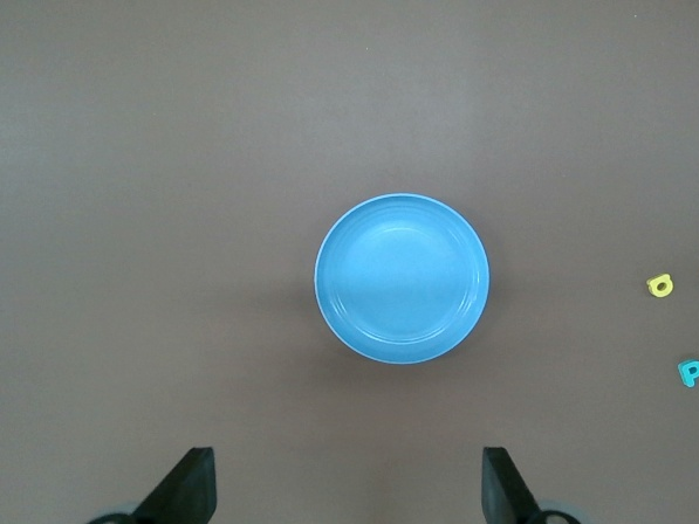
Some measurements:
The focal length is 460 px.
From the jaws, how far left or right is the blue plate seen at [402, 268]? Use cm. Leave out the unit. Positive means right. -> 3.7
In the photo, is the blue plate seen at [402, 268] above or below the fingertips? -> above
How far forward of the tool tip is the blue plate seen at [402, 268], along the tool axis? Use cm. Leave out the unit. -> 37.0
